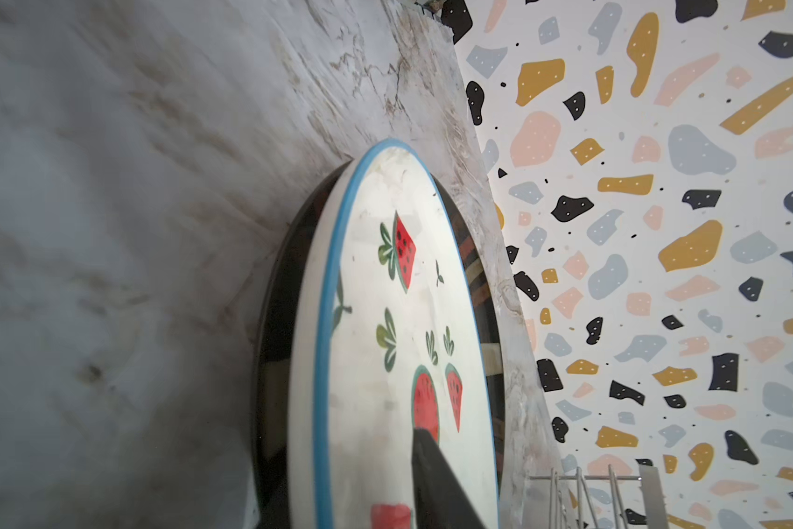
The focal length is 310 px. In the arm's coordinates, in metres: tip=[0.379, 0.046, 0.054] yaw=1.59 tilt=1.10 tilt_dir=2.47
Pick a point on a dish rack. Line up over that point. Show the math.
Dish rack: at (655, 507)
Where the gripper would land: (273, 437)
Offset right in the image ≈ 0.307 m
Offset up in the image ≈ -0.082 m
Image right, in the arm's axes = (cos(yaw), sin(yaw)) = (cos(1.59), sin(1.59)) = (-0.019, 1.000)
Image up, in the arm's axes = (-sin(yaw), cos(yaw)) = (-1.000, -0.019)
Move = offset right × image right + offset up × image up = 0.307 × (-0.019, 1.000) + (-0.082) × (-1.000, -0.019) = (0.076, 0.309) m
New position = tip + move = (0.379, 0.046) + (0.076, 0.309) = (0.455, 0.355) m
Length of the move = √(0.076² + 0.309²) = 0.318 m
Lined up before the move (within 0.02 m)? 0.318 ≥ 0.02, so no
